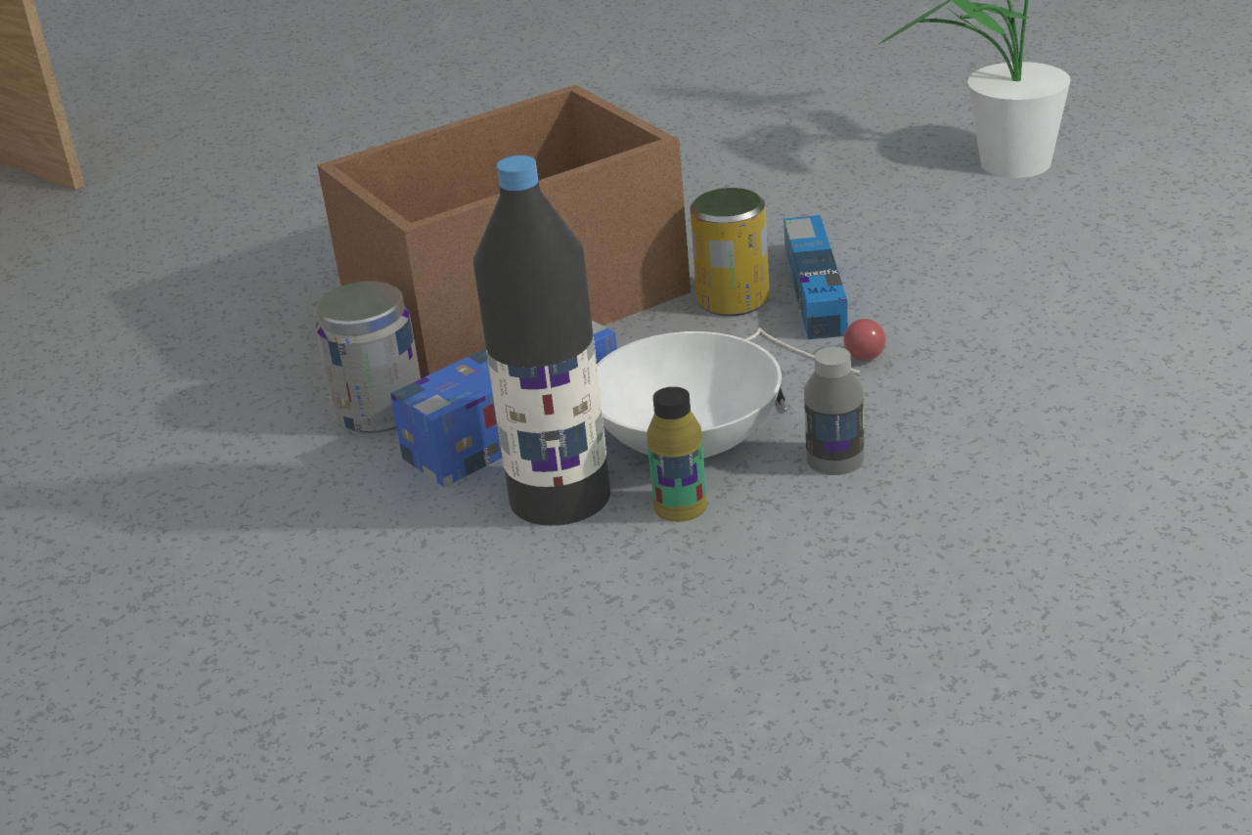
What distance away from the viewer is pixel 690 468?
4.653ft

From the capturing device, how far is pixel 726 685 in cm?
126.5

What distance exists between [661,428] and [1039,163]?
74.8 cm

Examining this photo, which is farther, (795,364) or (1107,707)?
(795,364)

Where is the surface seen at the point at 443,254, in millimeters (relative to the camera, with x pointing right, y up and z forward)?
(-169, 151, 1603)

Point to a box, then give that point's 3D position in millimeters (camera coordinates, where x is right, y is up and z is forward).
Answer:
[815, 278], at (186, 137, 1697)

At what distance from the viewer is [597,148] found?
182.3 cm

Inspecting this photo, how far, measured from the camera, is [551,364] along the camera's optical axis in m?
1.372

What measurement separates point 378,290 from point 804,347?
41.1 cm

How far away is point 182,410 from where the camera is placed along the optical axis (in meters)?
1.671

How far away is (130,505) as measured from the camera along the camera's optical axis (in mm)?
1536

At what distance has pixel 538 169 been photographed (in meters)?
1.847

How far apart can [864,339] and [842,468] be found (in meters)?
0.181

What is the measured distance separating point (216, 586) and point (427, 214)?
0.527m

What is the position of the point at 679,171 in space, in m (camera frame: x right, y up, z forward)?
(0.053, 0.243, 1.710)

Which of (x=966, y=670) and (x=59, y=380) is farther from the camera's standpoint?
(x=59, y=380)

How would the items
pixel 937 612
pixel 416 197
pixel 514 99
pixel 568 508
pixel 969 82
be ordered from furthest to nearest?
pixel 514 99
pixel 969 82
pixel 416 197
pixel 568 508
pixel 937 612

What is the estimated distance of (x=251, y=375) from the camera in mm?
1716
